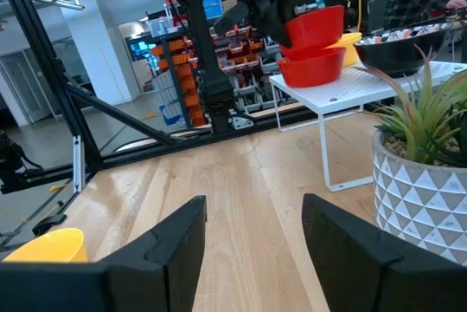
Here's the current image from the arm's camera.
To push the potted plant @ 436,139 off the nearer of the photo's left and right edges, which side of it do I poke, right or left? Left
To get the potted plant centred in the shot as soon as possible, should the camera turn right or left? Right
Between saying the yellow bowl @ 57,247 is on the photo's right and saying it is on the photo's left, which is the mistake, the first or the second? The first
